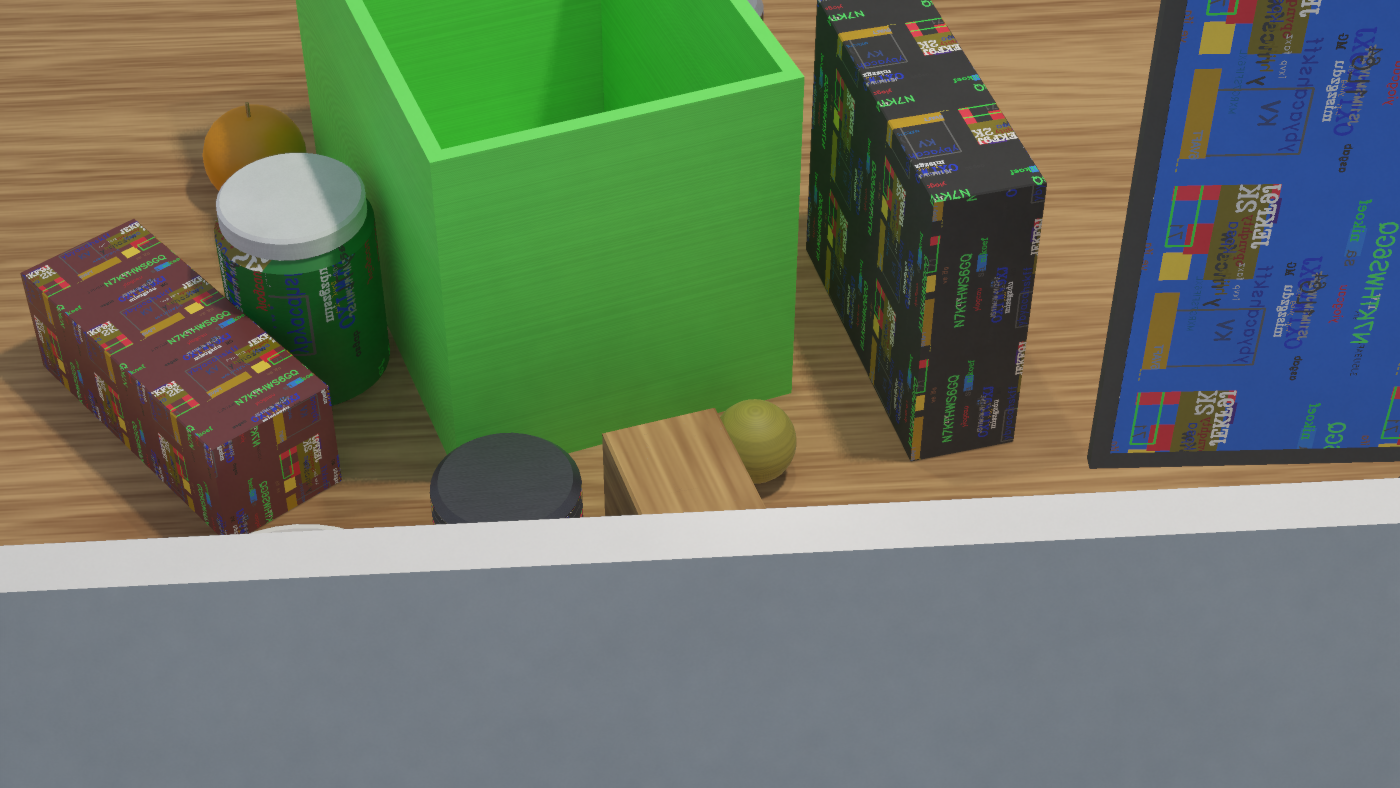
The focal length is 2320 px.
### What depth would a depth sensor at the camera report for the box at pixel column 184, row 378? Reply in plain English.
It's about 1.24m away.

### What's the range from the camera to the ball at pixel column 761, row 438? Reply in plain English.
About 1.25m from the camera.

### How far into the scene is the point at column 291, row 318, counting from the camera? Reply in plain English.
The depth is 1.27m.

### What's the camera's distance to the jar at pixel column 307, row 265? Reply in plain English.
About 1.25m from the camera.

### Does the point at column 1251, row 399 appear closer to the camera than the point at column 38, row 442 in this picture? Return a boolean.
True

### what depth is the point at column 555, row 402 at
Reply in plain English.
1.27m from the camera.

